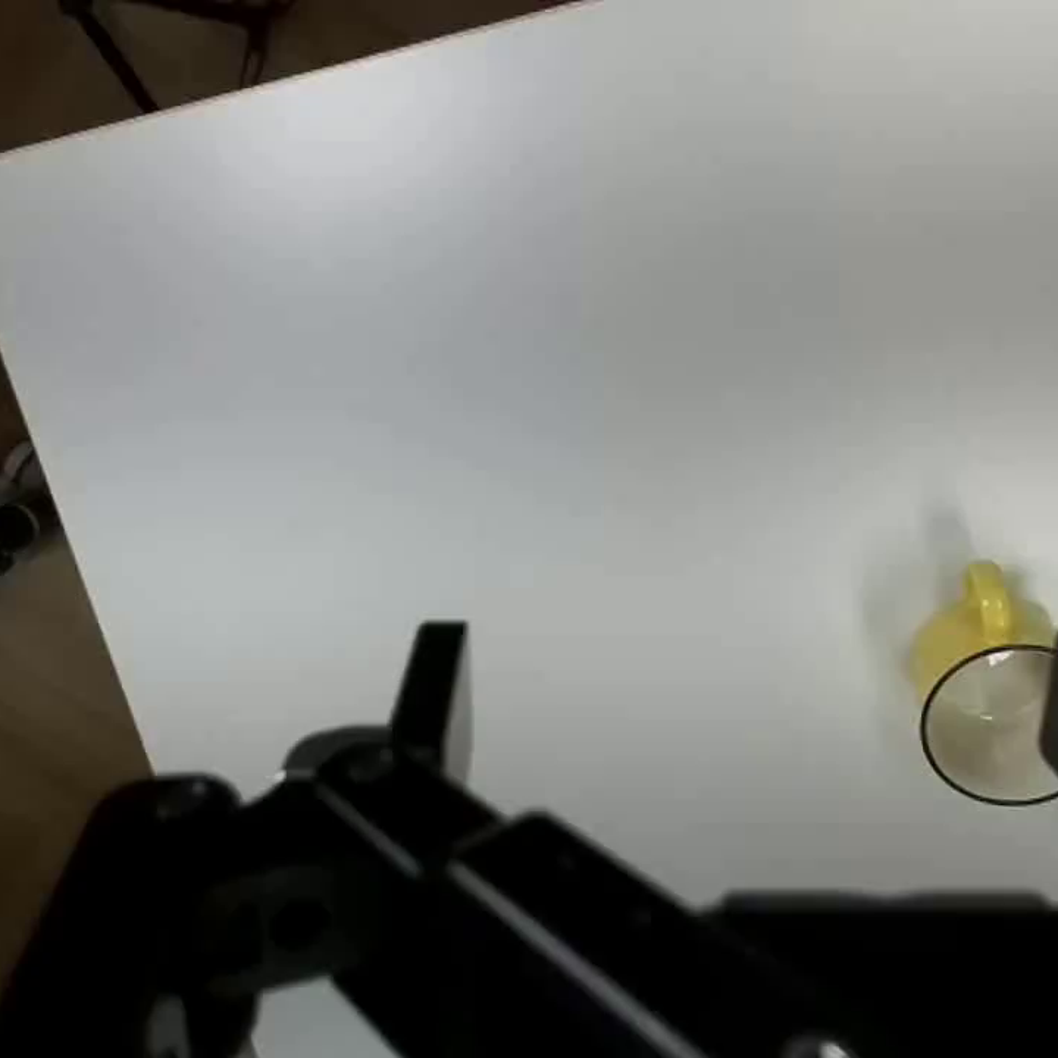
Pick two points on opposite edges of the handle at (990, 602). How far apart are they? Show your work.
Physical size ≈ 4.4 cm
Endpoints: (977, 563), (1004, 642)
Size in pixels = √((1004 - 977)² + (642 - 563)²) = 83 px
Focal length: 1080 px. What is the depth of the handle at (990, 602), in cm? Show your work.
Depth = focal length · physical size / size in pixels = 1080 · 4.4 / 83 = 57.3 cm
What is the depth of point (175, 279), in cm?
64.4
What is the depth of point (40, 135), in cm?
162.4
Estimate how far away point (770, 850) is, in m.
0.713
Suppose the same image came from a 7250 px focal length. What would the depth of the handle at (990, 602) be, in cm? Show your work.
Depth = focal length · physical size / size in pixels = 7250 · 4.4 / 83 = 384.3 cm
